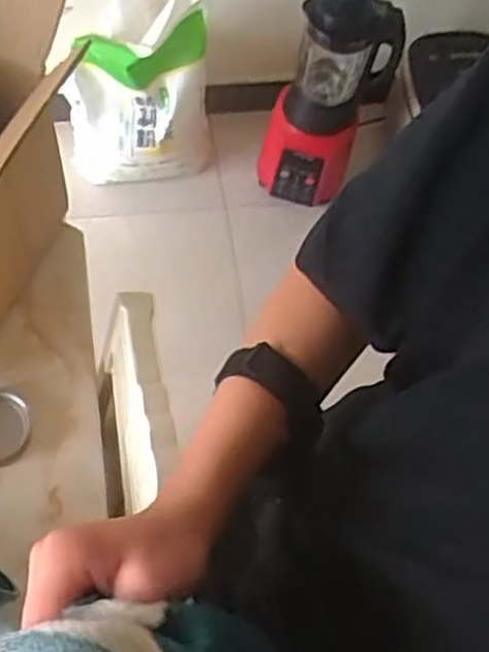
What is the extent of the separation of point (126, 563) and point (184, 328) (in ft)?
5.02

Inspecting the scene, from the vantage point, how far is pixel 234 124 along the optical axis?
2.10 m

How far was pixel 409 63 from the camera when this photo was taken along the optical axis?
1845 mm

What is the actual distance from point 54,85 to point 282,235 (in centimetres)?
139.2

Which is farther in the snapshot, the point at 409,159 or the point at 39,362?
the point at 39,362

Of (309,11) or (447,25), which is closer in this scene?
(309,11)

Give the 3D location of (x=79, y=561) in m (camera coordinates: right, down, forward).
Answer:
(-0.078, 0.112, 0.350)

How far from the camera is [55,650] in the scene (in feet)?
1.01

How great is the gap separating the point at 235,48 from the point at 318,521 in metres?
1.53

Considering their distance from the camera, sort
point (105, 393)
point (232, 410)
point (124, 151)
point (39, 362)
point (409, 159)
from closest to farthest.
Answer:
point (409, 159) < point (232, 410) < point (39, 362) < point (105, 393) < point (124, 151)

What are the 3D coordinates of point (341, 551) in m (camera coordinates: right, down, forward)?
(0.052, 0.121, 0.409)

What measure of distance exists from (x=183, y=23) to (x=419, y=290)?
1.35m

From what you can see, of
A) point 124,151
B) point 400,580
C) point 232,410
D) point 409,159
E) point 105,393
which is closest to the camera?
point 400,580

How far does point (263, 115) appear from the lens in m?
2.11

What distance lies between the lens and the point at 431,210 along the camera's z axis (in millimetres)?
390

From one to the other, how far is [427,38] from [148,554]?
5.618 ft

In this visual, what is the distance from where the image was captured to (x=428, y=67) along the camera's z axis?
1.86 meters

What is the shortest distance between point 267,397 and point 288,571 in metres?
0.11

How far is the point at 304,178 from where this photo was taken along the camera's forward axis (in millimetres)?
1821

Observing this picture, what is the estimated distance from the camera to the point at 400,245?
1.344 ft

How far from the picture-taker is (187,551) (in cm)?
37.6

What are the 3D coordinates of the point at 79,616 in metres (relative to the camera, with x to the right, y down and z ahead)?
(-0.072, 0.128, 0.322)

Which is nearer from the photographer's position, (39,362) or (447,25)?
(39,362)
